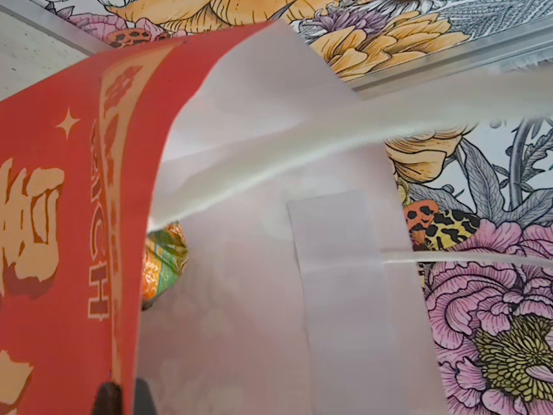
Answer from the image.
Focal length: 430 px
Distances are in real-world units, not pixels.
The straight-line distance between point (452, 9) and point (435, 66) is 136 millimeters.
In the comparison between point (238, 13) and point (435, 66), the closer to the camera is point (238, 13).
A string stretched from point (459, 162) to point (39, 137) would measure 691 millimeters.
Seen from the camera, point (39, 137) lies at a depth of 131 millimeters.
Seen from the camera, point (470, 57) lies at a depth of 730 millimeters.
Of point (94, 413) and point (452, 9), the one farther from the camera is point (452, 9).
Relative to the camera, point (459, 162) sits at a depth of 742 millimeters.
